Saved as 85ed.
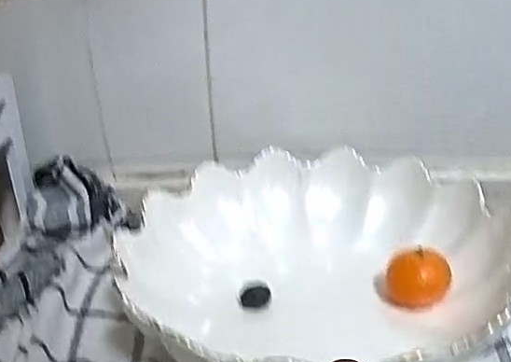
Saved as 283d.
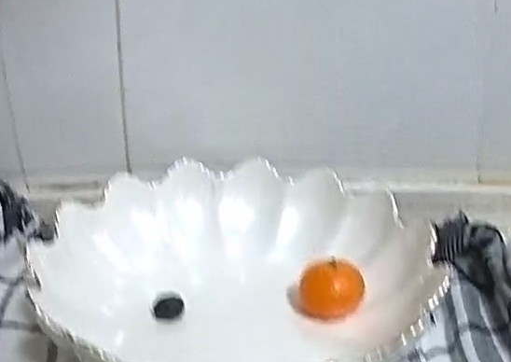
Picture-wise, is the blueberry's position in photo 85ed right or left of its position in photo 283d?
right
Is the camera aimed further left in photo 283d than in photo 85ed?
no
